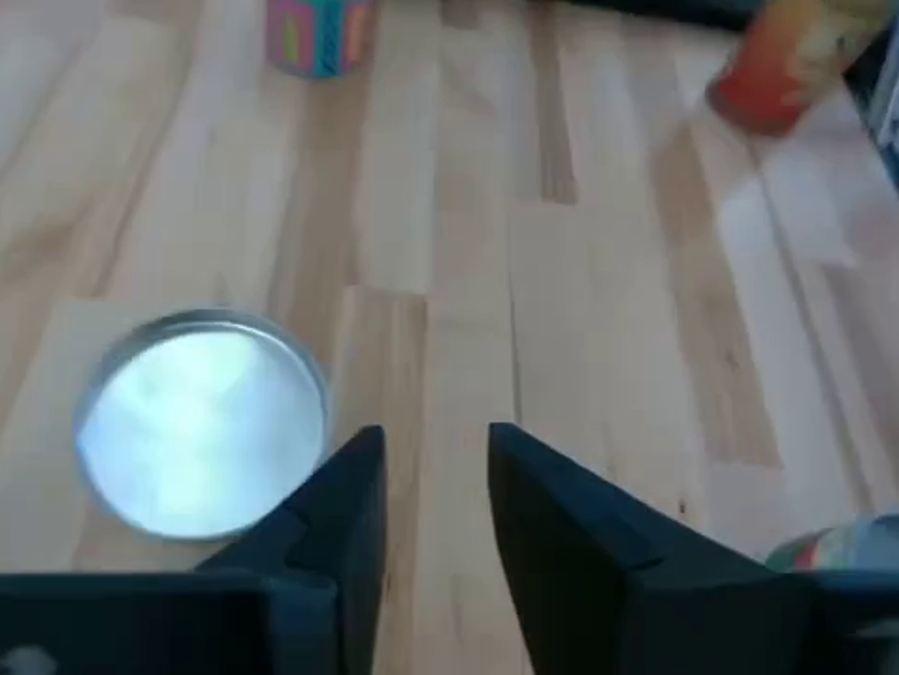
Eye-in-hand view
Determine whether the orange-sided can at 807,38 is within 700 millimetres of the end-effector fingertips. Answer in JSON.
Answer: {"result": true}
